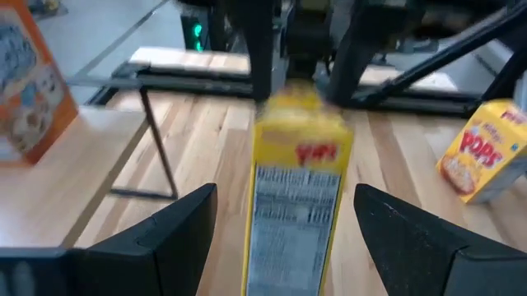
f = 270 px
Horizontally in the photo, is the path from the orange box near (37,103) to the yellow cereal box near (302,135) to the right or to the left? right
Would carrying the orange box near (37,103) to the yellow cereal box near (302,135) move it farther from the camera or closer to the camera? closer
